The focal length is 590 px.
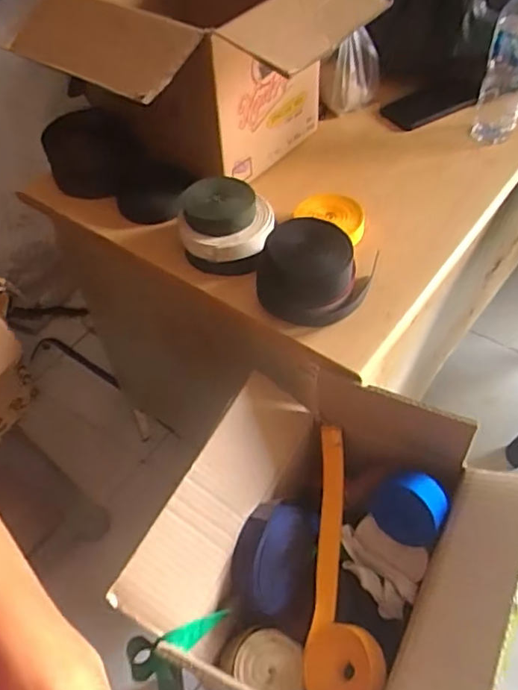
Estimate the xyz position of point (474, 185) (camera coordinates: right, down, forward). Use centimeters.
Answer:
(30.0, -22.2, 81.6)

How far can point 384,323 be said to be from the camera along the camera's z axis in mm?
669

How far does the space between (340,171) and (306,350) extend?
0.33m

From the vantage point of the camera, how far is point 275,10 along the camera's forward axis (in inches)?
26.60

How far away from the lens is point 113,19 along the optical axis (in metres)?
0.69

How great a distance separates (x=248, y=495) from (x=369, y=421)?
0.529 feet

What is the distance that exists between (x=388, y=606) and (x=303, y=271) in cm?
39.0

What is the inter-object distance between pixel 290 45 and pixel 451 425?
1.476 feet

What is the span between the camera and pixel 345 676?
615mm

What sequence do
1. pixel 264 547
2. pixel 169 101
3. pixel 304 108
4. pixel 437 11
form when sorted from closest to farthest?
pixel 264 547 → pixel 169 101 → pixel 304 108 → pixel 437 11

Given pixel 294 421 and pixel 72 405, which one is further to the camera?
pixel 72 405

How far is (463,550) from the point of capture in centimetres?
58.4

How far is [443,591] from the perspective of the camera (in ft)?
1.86

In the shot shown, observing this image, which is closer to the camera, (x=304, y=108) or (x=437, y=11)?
(x=304, y=108)

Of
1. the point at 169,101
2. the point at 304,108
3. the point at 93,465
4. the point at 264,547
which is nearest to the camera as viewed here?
the point at 264,547

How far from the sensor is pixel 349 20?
673 mm

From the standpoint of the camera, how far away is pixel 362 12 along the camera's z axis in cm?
68.5

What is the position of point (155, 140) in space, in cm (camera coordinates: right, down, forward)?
(-14.6, -28.8, 82.8)

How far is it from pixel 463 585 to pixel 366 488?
17.0 centimetres

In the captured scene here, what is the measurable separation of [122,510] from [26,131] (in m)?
0.92

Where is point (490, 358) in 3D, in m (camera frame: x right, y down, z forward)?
(0.596, 0.034, 1.514)

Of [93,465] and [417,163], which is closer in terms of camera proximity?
[417,163]

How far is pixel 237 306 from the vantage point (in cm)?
71.6
